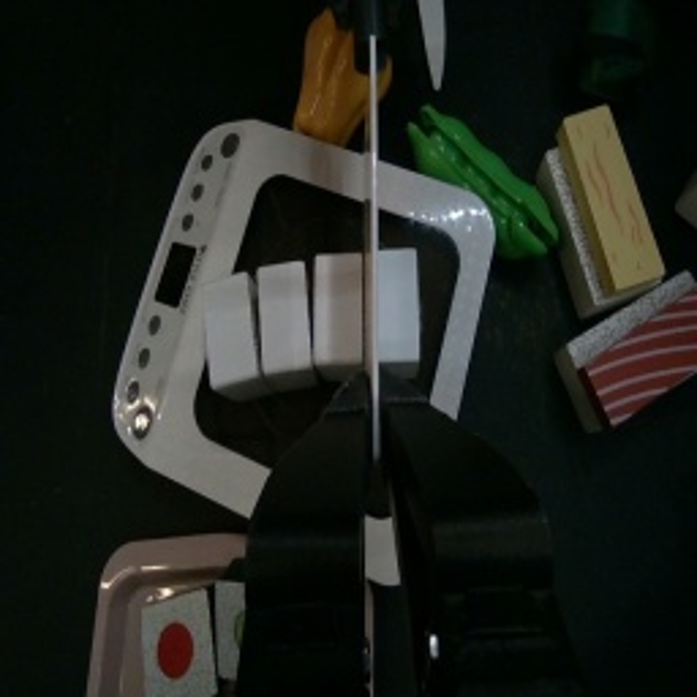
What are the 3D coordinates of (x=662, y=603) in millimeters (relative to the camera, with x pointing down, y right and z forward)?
(100, 165, 222)

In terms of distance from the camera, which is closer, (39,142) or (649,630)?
(649,630)

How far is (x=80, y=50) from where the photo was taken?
315 mm

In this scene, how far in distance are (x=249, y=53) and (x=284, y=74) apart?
3.0cm

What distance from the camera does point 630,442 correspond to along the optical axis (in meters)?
0.238

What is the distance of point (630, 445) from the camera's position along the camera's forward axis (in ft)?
0.779

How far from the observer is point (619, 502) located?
233 mm

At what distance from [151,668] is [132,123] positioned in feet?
0.856

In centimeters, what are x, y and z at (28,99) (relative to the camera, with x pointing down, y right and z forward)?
(-13.8, -23.5, 31.2)

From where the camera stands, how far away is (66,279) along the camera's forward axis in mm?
281

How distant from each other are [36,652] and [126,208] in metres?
0.207

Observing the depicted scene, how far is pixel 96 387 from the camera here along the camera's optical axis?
265 mm

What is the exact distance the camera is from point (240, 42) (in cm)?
30.1

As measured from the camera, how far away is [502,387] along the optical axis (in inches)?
9.80

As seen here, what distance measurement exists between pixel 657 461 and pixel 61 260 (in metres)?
0.379

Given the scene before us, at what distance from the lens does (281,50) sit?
297mm

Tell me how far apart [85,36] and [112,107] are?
5.6 cm

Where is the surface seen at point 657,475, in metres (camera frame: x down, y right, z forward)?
(0.052, 0.171, 0.233)

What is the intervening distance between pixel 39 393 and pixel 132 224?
0.099 metres

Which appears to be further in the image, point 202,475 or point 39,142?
point 39,142
